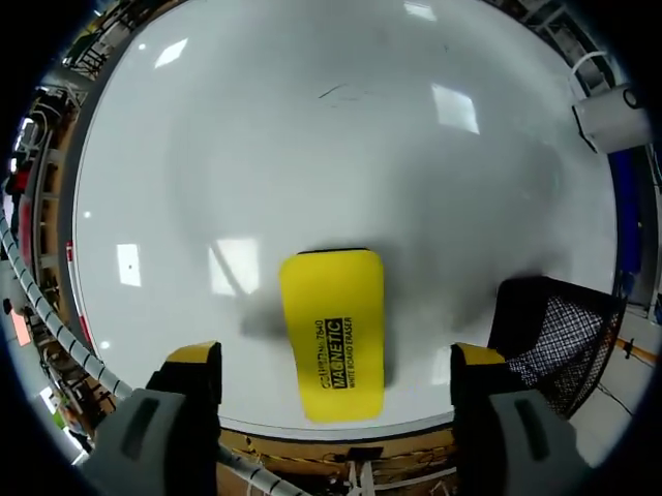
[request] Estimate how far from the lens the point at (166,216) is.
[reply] 12.1 centimeters
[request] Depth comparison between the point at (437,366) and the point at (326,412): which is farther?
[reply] the point at (437,366)
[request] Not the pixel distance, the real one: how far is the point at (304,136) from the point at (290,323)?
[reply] 10.7 centimeters
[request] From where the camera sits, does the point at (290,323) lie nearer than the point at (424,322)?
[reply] yes
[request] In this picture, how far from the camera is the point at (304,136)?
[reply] 11.8 centimeters
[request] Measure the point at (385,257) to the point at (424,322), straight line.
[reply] 5.3 centimeters
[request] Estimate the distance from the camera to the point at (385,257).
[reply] 12.6 centimeters
